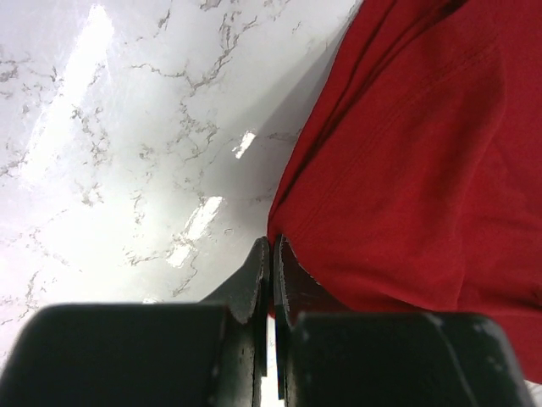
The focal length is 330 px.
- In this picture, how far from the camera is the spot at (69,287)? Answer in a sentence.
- I'd say 7 inches.
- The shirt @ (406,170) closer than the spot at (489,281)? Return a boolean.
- True
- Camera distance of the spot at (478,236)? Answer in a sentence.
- The camera is 9 inches from the spot at (478,236).
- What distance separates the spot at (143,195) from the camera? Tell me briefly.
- 6 inches.
